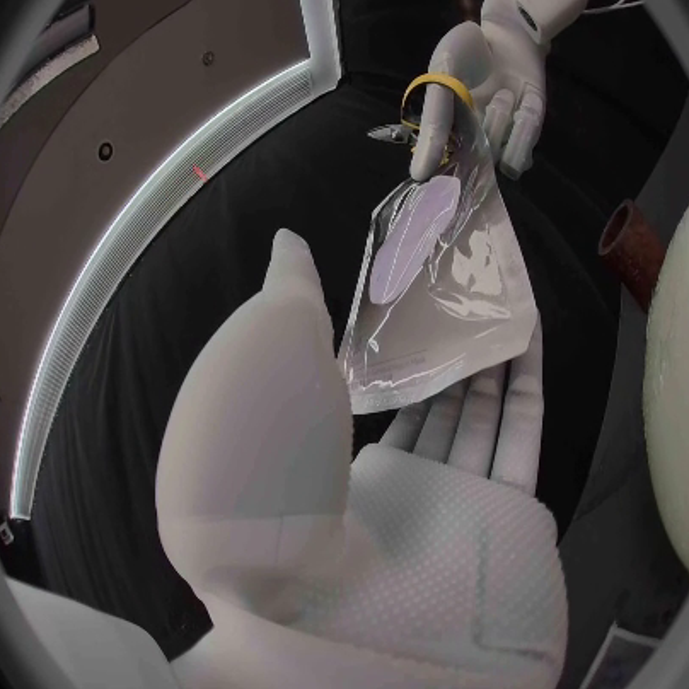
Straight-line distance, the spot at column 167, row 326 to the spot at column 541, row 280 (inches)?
about 49.0 in

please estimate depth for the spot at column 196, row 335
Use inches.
about 26.2 in

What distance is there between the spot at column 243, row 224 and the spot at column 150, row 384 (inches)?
about 22.6 in

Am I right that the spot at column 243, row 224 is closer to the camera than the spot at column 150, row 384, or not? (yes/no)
no

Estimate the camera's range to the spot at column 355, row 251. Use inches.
about 26.8 in

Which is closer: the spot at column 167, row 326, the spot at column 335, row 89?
the spot at column 167, row 326

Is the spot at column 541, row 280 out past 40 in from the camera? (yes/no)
no

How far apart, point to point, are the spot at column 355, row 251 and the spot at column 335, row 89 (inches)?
about 40.9 in

